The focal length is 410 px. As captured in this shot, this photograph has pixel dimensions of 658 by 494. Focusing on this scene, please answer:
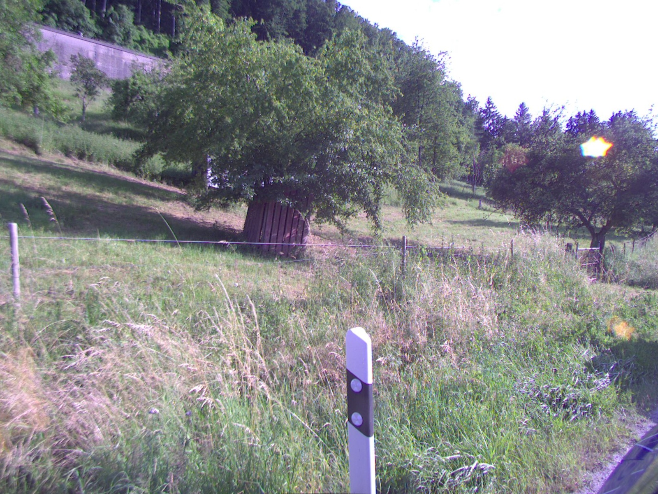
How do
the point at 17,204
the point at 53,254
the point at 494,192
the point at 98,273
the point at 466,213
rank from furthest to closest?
the point at 466,213 > the point at 494,192 > the point at 17,204 > the point at 53,254 > the point at 98,273

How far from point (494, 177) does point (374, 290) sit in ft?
54.9

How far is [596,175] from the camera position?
58.7 ft

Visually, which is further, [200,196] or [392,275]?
[200,196]

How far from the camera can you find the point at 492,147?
71.6 meters

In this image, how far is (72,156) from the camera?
73.2ft

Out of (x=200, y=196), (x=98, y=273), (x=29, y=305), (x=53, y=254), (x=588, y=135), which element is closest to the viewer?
(x=29, y=305)

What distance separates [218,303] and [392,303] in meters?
2.63

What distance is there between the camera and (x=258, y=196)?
10061 millimetres

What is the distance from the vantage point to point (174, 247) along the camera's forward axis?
28.2 ft

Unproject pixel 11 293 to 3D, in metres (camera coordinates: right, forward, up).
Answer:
(-3.62, 4.59, -0.51)

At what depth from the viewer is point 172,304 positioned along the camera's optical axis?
16.1ft

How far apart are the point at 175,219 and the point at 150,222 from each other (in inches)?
56.7

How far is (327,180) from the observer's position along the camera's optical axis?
9.96 meters

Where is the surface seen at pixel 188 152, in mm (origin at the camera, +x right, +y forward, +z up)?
(-3375, 9684, 2188)

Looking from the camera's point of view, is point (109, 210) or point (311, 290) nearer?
point (311, 290)

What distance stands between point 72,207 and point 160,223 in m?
2.02

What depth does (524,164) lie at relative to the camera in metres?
19.7

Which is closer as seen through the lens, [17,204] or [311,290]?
[311,290]

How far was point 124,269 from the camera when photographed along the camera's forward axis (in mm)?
5990

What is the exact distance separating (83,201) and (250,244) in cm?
509

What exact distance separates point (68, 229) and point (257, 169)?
159 inches

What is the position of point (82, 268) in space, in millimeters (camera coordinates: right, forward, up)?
(-3480, 5705, -296)
